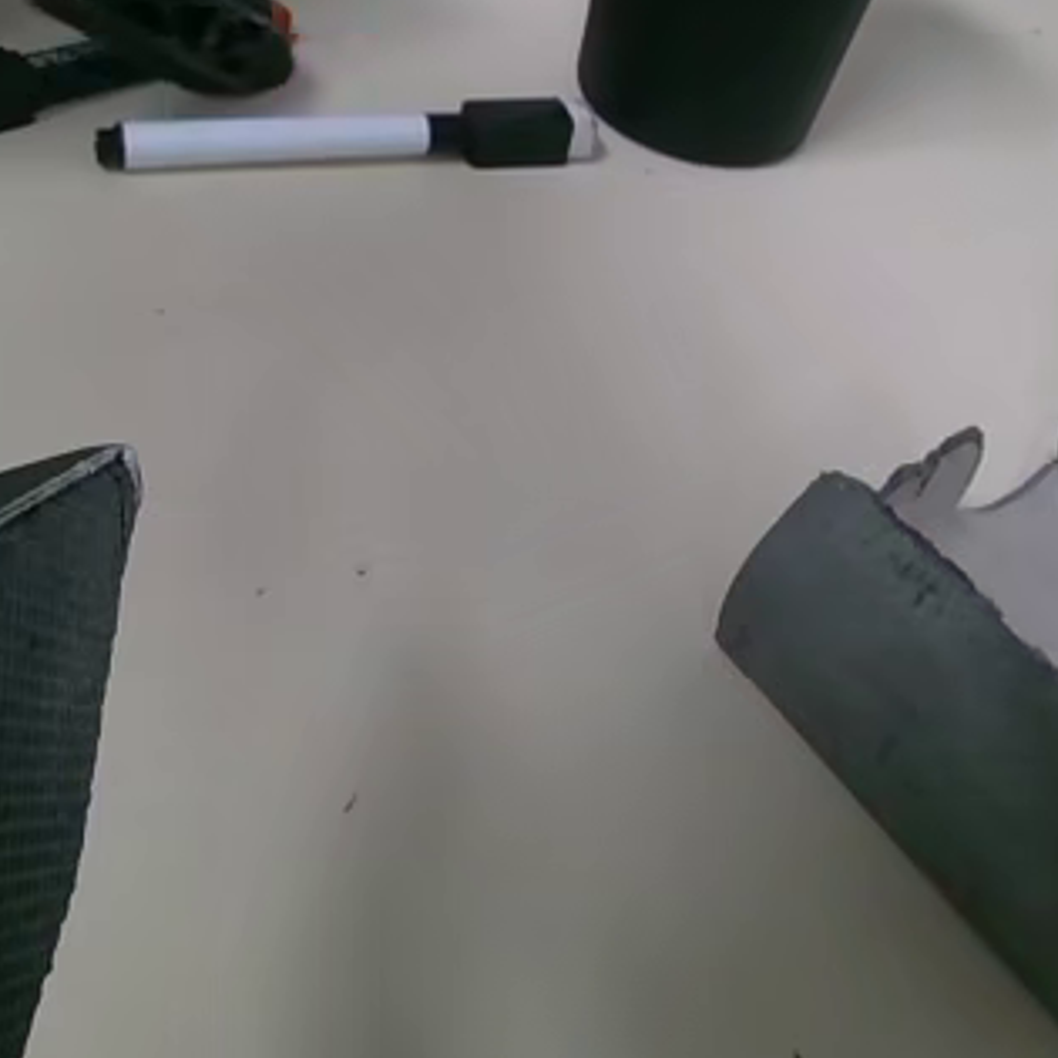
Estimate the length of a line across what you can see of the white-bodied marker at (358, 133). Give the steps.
True size ≈ 10.9 cm
Edges: (98, 136), (595, 132)
Size in pixels = √((595 - 98)² + (136 - 132)²) = 497 px
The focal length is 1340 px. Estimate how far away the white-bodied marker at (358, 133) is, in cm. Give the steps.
Distance = focal length · true size / size in pixels = 1340 · 10.9 / 497 = 29.4 cm
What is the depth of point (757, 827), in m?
0.181
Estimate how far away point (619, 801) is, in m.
0.181
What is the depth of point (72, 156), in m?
0.273
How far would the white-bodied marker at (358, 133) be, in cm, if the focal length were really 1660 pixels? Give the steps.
Distance = focal length · true size / size in pixels = 1660 · 10.9 / 497 = 36.4 cm
